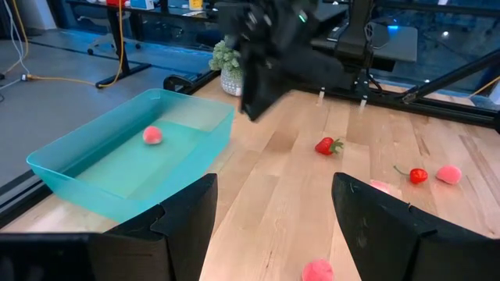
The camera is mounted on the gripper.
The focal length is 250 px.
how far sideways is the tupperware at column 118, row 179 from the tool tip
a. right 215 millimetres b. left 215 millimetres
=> b
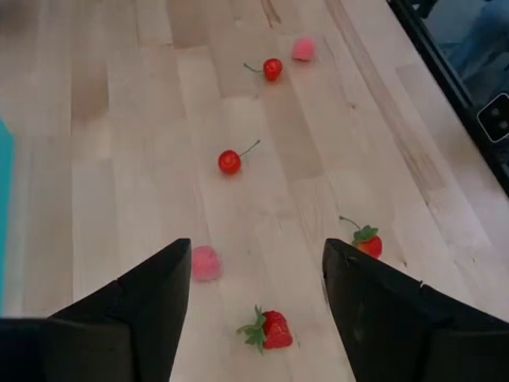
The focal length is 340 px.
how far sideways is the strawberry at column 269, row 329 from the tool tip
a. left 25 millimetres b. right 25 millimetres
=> b
